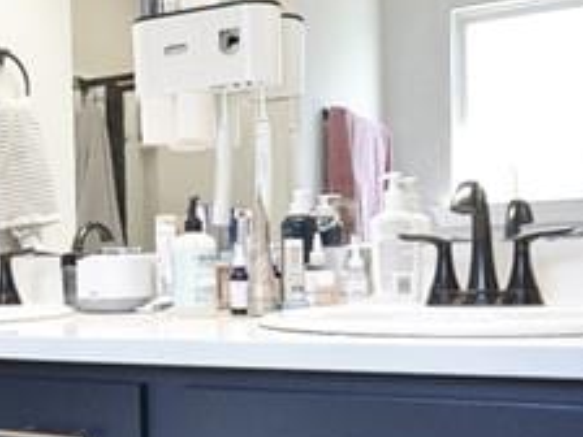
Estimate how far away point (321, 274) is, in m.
1.526
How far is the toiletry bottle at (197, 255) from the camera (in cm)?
164.4
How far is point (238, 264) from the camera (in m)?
1.588
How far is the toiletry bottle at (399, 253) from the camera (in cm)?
149.4
